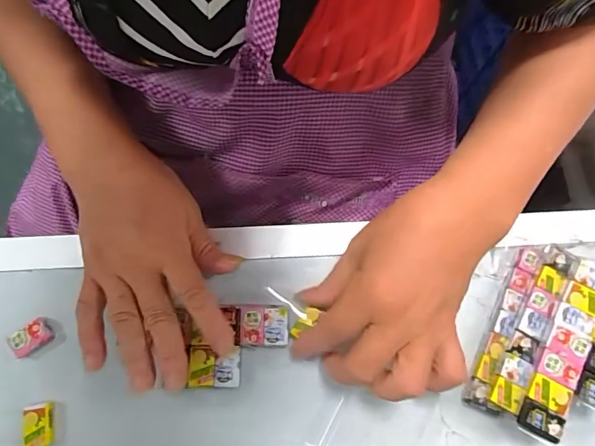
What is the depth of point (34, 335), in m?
0.281
